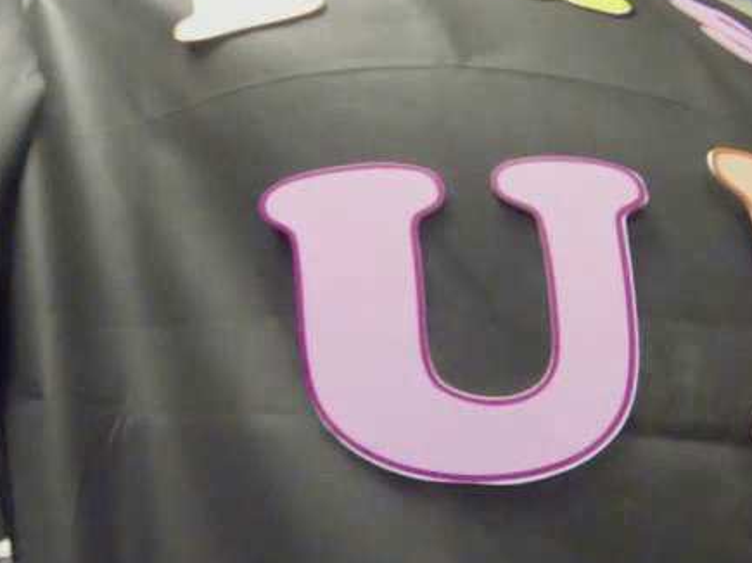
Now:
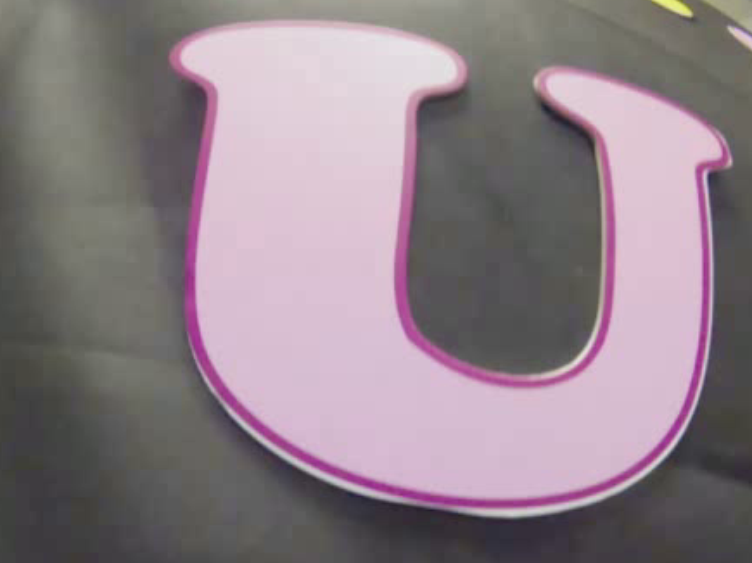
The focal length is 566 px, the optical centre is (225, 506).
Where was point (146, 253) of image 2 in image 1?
[277, 352]
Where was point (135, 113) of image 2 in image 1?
[248, 246]
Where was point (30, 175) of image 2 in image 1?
[194, 306]
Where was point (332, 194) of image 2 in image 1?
[377, 301]
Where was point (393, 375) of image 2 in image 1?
[430, 409]
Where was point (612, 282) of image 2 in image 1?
[558, 325]
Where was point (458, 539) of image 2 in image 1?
[486, 501]
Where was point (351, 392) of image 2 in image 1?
[408, 422]
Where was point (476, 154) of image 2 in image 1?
[459, 249]
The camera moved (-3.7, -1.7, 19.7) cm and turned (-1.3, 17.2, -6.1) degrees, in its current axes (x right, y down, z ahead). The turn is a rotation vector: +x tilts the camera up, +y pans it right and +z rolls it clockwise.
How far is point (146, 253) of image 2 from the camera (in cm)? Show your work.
Match in image 1: (277, 352)
Lens distortion: too large to triangulate
Estimated depth ~ 24.8 cm
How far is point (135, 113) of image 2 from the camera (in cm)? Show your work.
Match in image 1: (248, 246)
Lens distortion: too large to triangulate
Estimated depth ~ 22.9 cm
